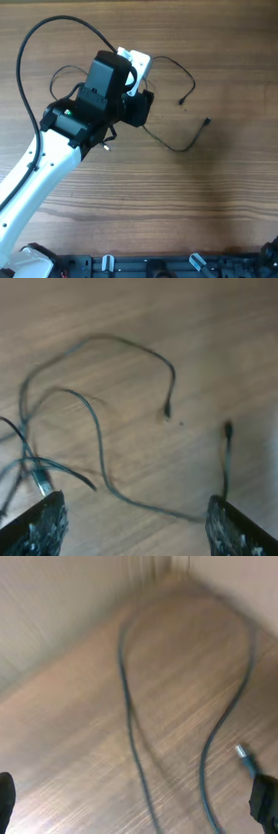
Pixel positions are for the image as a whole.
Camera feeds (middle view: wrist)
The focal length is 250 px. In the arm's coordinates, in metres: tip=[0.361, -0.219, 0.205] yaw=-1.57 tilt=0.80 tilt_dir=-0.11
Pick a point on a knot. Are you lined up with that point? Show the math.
Knot: pixel (19, 459)
Where the gripper would land if lowered straight down: (118, 505)
Offset right in the image ≈ -0.120 m
Offset up in the image ≈ 0.050 m
Image right, in the arm's axes = (cos(yaw), sin(yaw)) = (cos(-1.57), sin(-1.57)) = (0.001, -1.000)
Image up, in the arm's axes = (-sin(yaw), cos(yaw)) = (1.000, 0.001)
Move = offset right × image right + offset up × image up = -0.120 × (0.001, -1.000) + 0.050 × (1.000, 0.001) = (0.050, 0.120) m
Goal = tip + move = (0.361, -0.219) + (0.050, 0.120) = (0.411, -0.099) m
Length of the move = √(0.050² + 0.120²) = 0.130 m
Lined up (within 0.02 m)? 0.130 ≥ 0.02, so no
